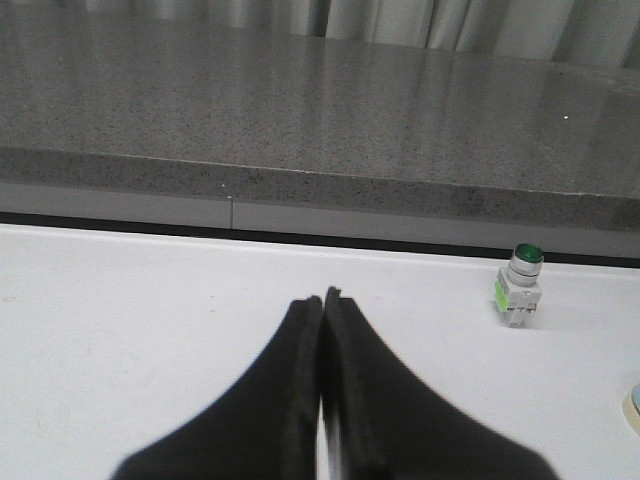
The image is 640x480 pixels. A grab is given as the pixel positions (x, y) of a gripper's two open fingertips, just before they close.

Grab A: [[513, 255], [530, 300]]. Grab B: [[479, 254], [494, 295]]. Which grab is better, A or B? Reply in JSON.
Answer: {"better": "A", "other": "misses"}

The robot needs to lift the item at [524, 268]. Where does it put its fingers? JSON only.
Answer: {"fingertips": [[495, 265], [547, 285]]}

